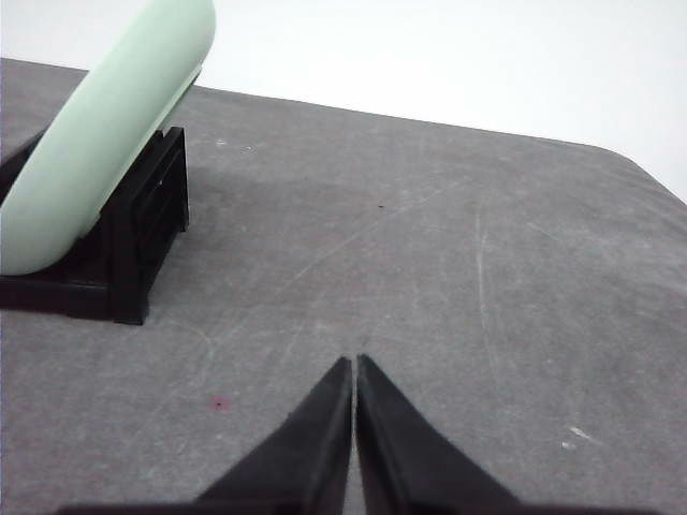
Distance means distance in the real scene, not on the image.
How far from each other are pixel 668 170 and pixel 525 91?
0.258 meters

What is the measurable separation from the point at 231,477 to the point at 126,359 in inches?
8.61

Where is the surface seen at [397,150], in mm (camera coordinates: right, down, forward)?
(55, -129, 591)

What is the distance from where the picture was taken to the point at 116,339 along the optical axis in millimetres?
273

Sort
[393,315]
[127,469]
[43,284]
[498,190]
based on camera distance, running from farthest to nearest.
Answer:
[498,190], [393,315], [43,284], [127,469]

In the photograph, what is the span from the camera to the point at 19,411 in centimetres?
22.7

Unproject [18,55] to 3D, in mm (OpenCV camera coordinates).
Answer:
(-448, -270, 649)

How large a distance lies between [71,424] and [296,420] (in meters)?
0.188

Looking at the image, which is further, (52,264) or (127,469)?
(52,264)

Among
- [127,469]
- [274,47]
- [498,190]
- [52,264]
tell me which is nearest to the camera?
[127,469]

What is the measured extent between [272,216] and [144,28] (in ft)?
0.705

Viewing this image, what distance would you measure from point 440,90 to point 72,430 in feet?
1.976

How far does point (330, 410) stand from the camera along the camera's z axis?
3.68 inches

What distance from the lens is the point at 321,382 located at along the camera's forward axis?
0.108 metres

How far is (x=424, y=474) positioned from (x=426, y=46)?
0.658 metres

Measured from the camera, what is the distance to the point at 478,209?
48.6cm

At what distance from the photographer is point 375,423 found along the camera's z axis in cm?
8.8

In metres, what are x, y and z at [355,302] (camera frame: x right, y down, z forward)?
(0.002, 0.032, 0.334)

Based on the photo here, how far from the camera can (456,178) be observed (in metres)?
0.542

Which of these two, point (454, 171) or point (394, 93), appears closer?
point (454, 171)

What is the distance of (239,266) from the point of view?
1.138 feet

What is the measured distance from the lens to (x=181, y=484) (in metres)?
0.211

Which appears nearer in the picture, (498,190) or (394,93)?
(498,190)
